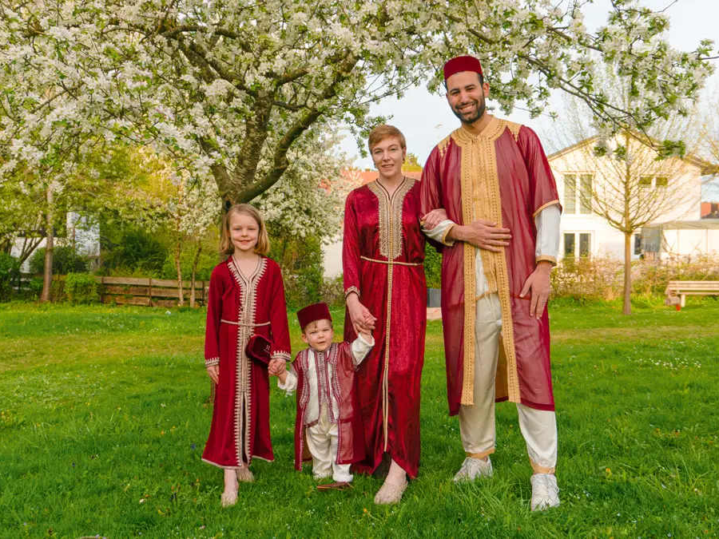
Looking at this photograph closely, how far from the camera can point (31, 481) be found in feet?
12.4

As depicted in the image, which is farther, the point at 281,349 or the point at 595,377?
the point at 595,377

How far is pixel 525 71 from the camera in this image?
5534 mm

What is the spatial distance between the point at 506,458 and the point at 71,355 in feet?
26.1

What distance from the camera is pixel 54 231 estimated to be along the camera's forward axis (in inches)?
742

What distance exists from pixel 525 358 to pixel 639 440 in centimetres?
179

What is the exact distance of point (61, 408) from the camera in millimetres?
5908

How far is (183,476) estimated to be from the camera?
3903 mm

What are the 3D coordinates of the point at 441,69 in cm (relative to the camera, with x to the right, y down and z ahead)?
(80, -195, 559)

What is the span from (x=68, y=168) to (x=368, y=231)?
4.25 meters

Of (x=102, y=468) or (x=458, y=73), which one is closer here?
(x=458, y=73)

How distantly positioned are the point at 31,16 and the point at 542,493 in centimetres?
528

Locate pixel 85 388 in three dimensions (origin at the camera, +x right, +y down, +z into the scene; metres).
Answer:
(-3.18, 1.39, 6.84)

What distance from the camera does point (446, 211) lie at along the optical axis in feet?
11.4

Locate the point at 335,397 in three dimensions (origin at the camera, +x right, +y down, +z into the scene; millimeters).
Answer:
(-154, 821, 3704)

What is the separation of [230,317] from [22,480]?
1.73 meters

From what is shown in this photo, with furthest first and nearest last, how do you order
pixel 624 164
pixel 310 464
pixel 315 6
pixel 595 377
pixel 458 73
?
1. pixel 624 164
2. pixel 595 377
3. pixel 315 6
4. pixel 310 464
5. pixel 458 73

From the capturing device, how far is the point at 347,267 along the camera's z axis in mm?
3592

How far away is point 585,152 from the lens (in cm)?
1432

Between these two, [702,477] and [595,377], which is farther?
[595,377]

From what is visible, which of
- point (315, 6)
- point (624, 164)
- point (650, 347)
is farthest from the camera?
point (624, 164)

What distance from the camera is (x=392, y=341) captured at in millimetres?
3538

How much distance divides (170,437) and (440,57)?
13.7 ft
